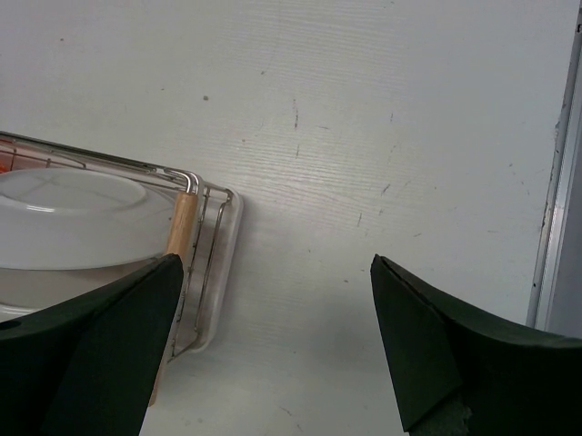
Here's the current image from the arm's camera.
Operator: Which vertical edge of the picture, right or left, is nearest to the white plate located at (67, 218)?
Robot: left
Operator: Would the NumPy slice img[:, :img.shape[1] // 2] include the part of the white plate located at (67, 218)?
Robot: yes
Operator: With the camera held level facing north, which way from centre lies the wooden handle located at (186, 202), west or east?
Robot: west
